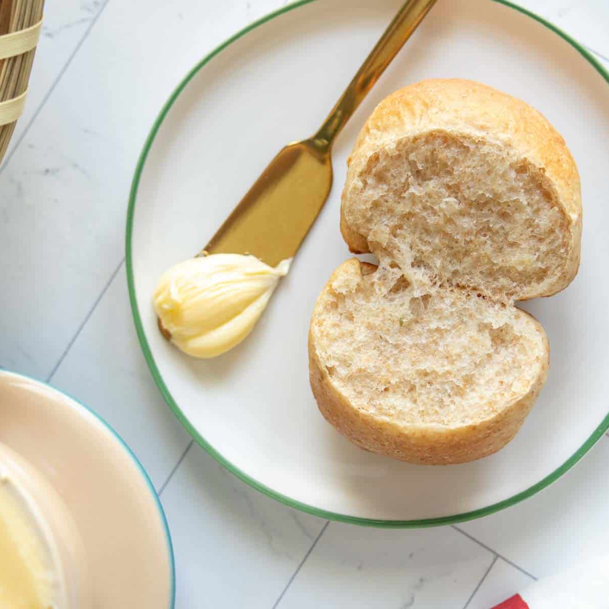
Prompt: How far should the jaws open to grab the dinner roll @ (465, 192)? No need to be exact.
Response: 3 inches

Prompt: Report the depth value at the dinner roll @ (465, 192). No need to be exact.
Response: 14 inches

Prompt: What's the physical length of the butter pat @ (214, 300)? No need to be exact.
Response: 2 inches

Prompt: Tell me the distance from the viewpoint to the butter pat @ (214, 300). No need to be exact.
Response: 15 inches

